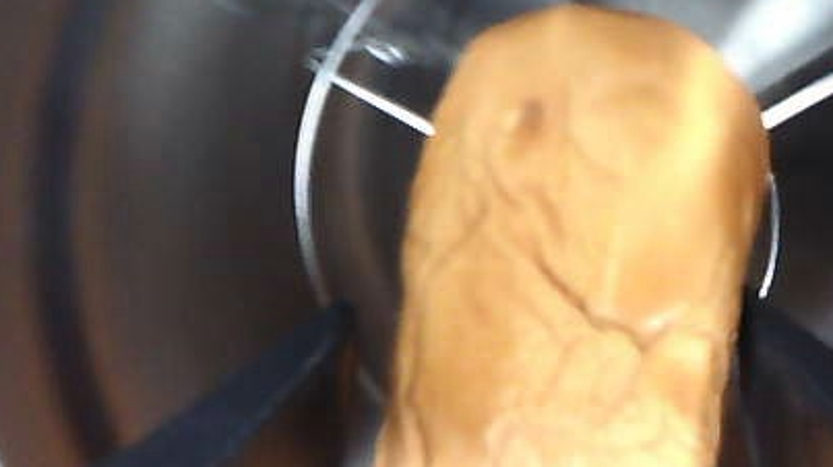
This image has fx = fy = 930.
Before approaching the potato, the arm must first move 0.002 m right and 0.013 m up.
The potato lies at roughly 0.106 m from the camera.
